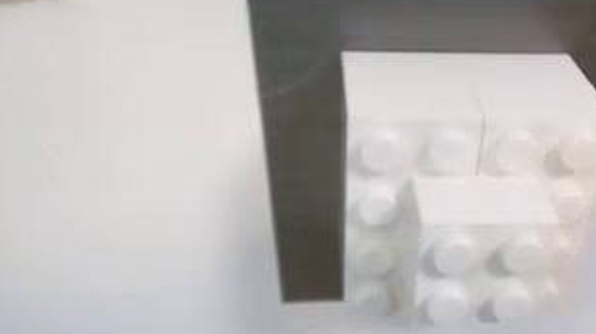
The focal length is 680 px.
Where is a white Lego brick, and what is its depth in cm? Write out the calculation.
Location: (485, 233)
Opposite edges: (485, 176), (489, 320)
Size in the image = √((489 - 485)² + (320 - 176)²) = 144 px
Physical size ≈ 1.7 cm
Distance = focal length · physical size / size in the image = 680 · 1.7 / 144 = 8.0 cm
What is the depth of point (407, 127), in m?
0.077
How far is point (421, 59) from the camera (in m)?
0.089
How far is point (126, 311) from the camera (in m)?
0.112
